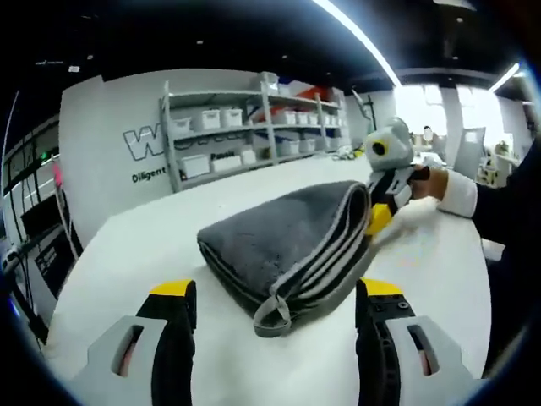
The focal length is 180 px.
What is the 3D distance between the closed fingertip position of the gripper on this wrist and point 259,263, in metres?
0.019

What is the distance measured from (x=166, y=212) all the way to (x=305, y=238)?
1.821 ft

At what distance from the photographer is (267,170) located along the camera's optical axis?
3.813 feet

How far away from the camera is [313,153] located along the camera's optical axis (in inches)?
133.30

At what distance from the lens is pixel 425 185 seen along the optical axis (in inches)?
9.14

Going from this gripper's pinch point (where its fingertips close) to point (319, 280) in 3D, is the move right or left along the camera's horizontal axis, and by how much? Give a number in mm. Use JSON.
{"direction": "right", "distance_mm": 41}

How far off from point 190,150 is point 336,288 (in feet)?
9.253

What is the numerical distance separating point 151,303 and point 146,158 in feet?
8.821

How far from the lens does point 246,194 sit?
1.936 feet

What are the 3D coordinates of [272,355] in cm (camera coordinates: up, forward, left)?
(-11.7, 10.0, 0.1)

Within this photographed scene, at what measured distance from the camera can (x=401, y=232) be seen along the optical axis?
0.222 metres

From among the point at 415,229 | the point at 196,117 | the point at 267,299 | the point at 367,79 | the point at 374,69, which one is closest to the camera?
the point at 267,299

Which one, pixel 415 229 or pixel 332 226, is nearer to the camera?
pixel 332 226

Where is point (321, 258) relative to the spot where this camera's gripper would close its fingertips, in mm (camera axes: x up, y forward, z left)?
(5, 12, -41)

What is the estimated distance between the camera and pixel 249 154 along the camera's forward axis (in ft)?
9.123

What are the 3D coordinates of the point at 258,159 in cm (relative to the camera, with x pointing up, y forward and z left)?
(78.5, 322.9, 28.6)

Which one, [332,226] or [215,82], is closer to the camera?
[332,226]

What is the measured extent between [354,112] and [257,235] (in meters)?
6.276

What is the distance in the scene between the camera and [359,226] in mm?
174

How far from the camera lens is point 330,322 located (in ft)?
0.398

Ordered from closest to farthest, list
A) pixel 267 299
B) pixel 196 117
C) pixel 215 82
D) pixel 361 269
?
pixel 267 299
pixel 361 269
pixel 196 117
pixel 215 82

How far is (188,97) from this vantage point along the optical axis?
185.1 cm

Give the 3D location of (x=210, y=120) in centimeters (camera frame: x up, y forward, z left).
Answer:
(101.2, 197.0, 78.0)

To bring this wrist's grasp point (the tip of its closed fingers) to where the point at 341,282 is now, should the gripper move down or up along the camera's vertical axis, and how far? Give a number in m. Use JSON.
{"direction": "down", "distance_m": 0.026}

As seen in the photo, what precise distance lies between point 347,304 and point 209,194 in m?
0.669

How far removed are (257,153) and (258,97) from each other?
103.9 cm

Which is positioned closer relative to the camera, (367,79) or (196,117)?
(196,117)
